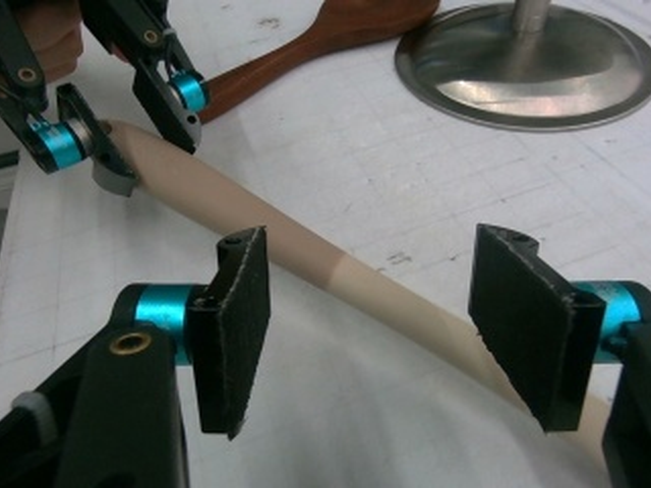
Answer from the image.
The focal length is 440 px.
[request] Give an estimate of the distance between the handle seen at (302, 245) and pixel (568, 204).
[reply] Roughly 12.1 centimetres in a straight line.
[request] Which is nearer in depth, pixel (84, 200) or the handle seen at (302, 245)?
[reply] The handle seen at (302, 245) is in front.
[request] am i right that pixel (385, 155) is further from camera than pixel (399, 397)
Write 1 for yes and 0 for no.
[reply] 1
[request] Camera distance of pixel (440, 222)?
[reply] That's 18.7 centimetres.
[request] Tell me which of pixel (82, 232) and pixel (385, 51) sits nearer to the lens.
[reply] Pixel (82, 232) is nearer the lens.
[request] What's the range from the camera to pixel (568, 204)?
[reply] 18.7 centimetres from the camera.
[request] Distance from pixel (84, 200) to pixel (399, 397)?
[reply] About 17.6 centimetres.
